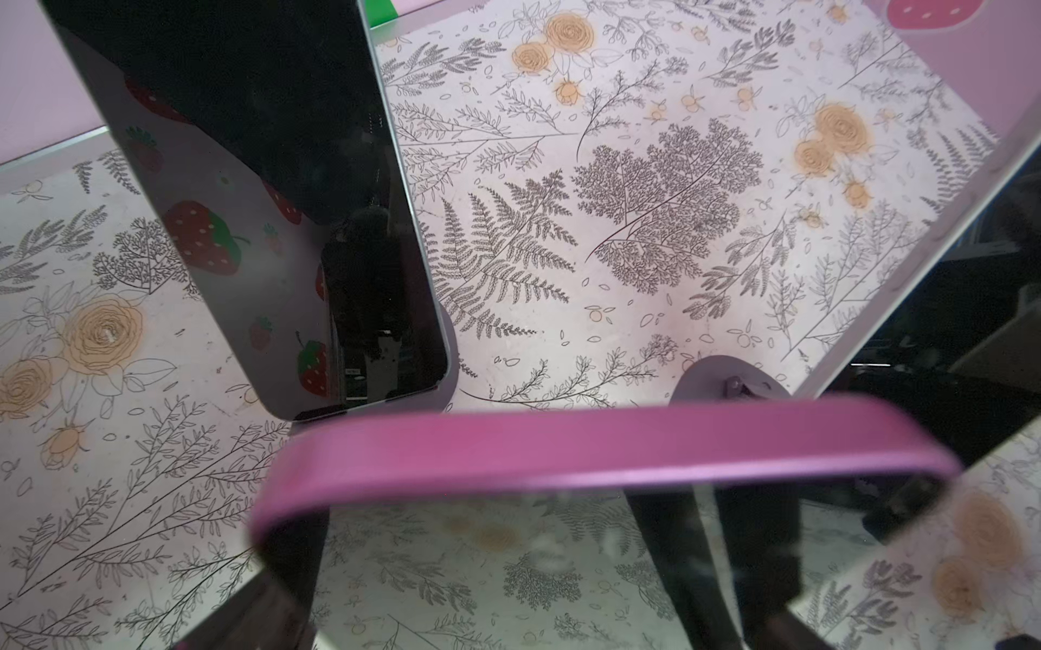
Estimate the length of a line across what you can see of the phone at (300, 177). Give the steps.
Physical span: about 7.0 cm
Edges: (157, 215), (397, 153)
Span in pixels = sqrt((397 - 157)^2 + (215 - 153)^2) = 248 px
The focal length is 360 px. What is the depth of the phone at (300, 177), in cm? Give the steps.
Distance from the camera = focal length * physical span / span in pixels = 360 * 7.0 / 248 = 10.2 cm
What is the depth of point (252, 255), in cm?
11.3
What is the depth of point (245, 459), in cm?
19.0
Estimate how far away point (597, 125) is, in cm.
26.4
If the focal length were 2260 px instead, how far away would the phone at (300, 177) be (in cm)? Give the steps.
Distance from the camera = focal length * physical span / span in pixels = 2260 * 7.0 / 248 = 63.8 cm
